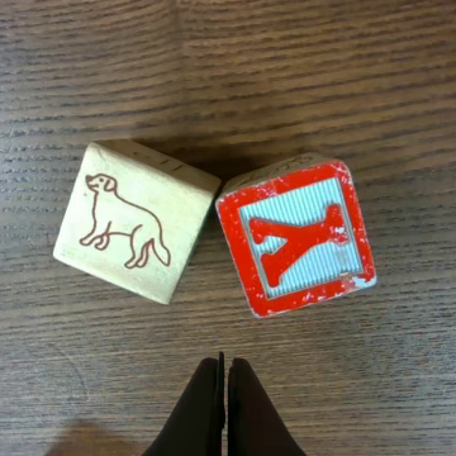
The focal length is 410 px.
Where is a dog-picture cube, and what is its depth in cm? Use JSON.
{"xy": [131, 219], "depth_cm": 9.2}
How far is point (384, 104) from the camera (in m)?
0.111
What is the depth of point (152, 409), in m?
0.139
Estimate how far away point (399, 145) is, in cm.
11.4
